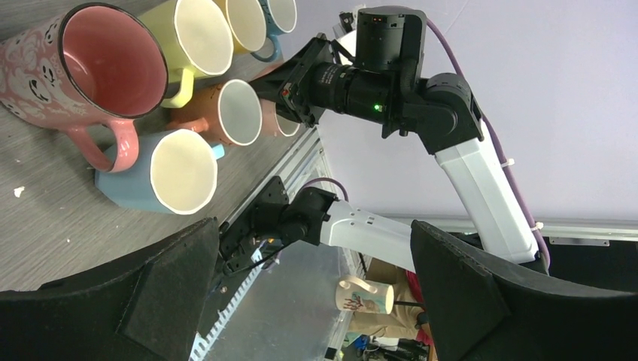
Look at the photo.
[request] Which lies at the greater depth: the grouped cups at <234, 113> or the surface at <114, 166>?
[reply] The grouped cups at <234, 113>
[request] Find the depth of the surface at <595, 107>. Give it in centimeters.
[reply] 57.0 centimeters
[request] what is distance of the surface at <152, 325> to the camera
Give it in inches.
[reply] 3.5 inches
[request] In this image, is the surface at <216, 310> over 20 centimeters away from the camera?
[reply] Yes
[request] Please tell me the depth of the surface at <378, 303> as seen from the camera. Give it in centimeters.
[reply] 84.5 centimeters
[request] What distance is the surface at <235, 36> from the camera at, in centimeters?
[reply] 39.7 centimeters
